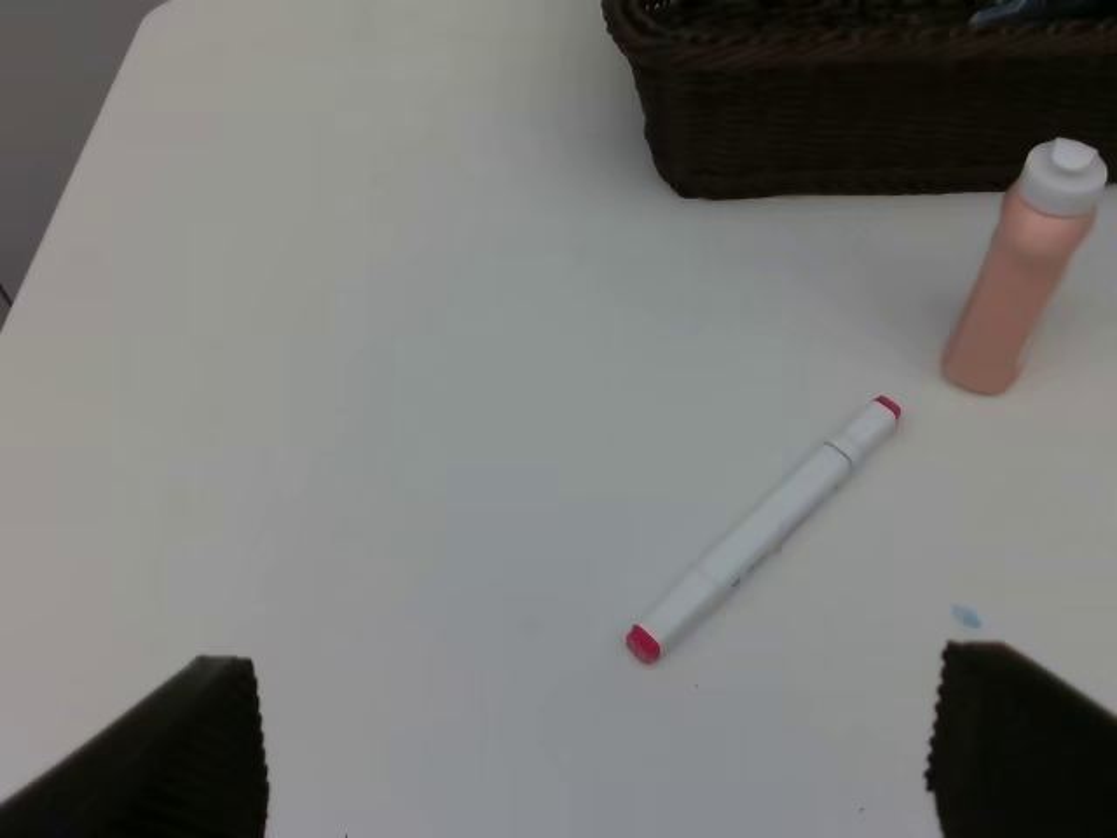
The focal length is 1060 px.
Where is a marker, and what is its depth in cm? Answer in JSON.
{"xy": [765, 529], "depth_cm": 38.3}
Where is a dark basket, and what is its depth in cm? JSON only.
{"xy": [836, 107], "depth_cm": 44.9}
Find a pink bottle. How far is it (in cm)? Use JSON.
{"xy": [1021, 273], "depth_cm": 37.4}
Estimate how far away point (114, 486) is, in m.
0.42
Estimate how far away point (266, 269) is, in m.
0.50
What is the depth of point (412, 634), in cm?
37.5
